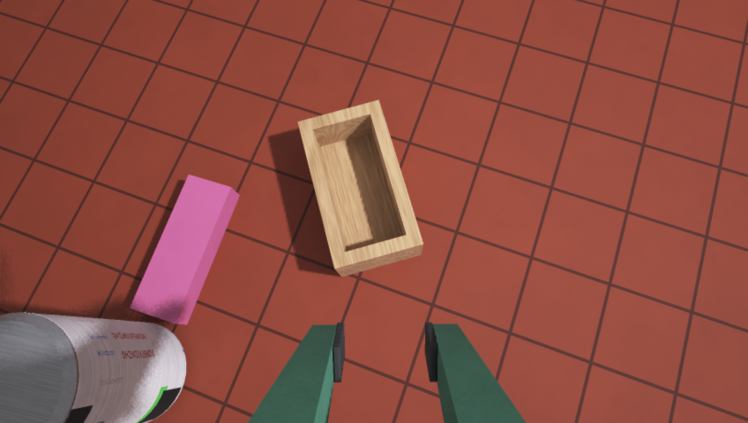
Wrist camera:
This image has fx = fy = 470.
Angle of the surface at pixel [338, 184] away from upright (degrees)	90
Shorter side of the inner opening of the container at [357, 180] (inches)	1.6
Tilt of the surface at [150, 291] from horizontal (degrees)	0
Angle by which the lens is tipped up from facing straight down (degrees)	16
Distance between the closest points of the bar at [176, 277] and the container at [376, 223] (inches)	2.3
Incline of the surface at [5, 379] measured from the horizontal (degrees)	0
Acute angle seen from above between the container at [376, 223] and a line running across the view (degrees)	75
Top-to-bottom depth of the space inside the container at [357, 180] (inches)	1.2
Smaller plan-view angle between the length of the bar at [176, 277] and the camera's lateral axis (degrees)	72
